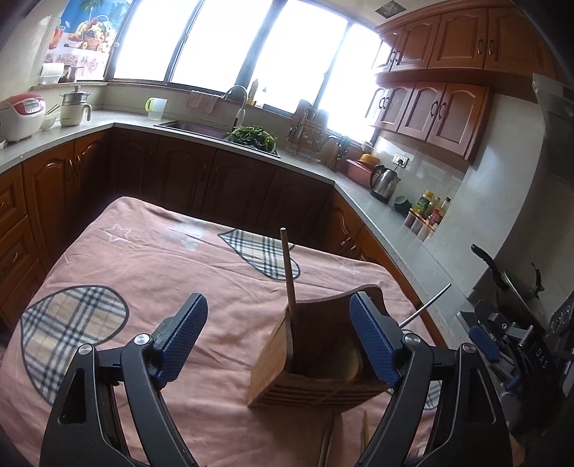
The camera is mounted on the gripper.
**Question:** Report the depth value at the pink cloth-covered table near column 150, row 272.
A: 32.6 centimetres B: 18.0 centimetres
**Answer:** A

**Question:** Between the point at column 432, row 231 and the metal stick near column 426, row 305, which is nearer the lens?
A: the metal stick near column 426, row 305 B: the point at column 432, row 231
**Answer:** A

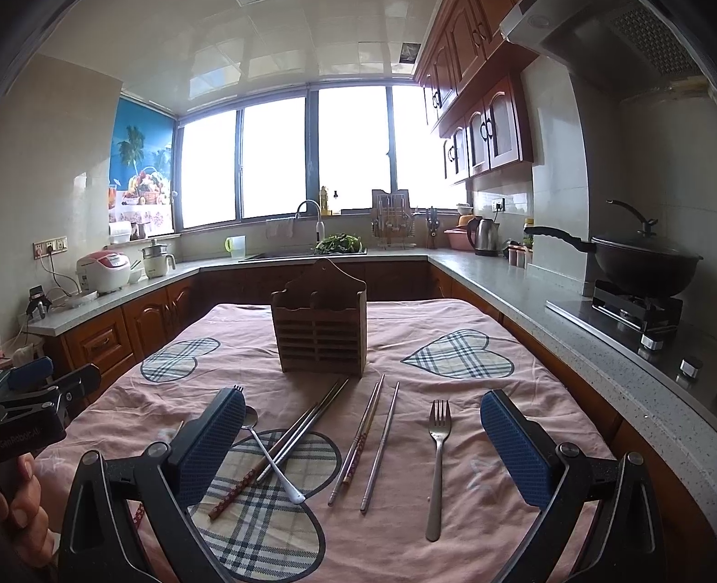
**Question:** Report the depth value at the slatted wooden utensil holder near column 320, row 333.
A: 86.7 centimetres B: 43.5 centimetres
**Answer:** B

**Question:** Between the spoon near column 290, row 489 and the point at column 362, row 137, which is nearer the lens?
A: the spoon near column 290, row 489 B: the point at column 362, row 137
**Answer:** A

